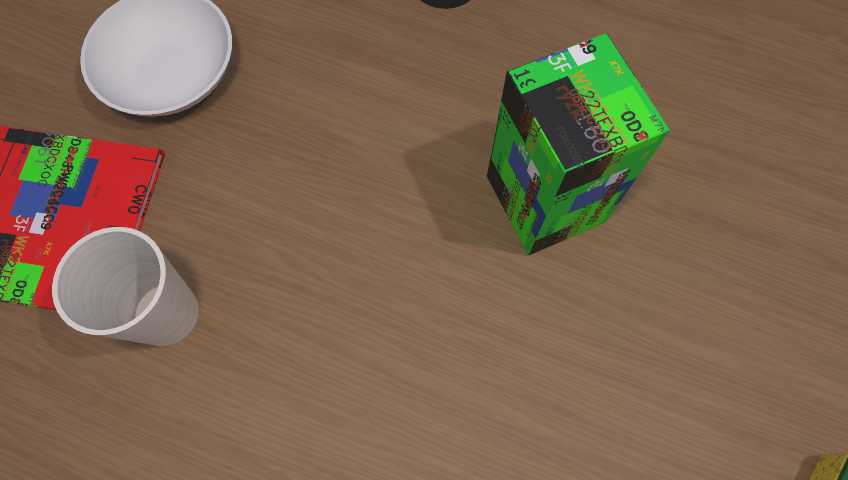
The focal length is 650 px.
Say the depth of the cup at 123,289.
about 0.44 m
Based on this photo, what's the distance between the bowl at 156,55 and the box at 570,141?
about 0.36 m
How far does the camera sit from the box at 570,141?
about 0.35 m
